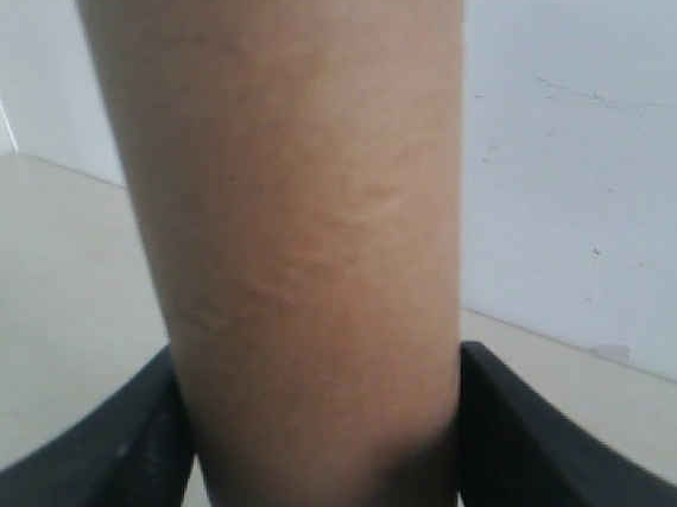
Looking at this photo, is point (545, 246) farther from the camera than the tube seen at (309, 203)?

yes

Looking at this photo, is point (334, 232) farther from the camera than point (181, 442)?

no

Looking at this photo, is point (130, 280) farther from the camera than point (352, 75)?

yes

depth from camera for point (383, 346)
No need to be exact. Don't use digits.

seventy-eight millimetres

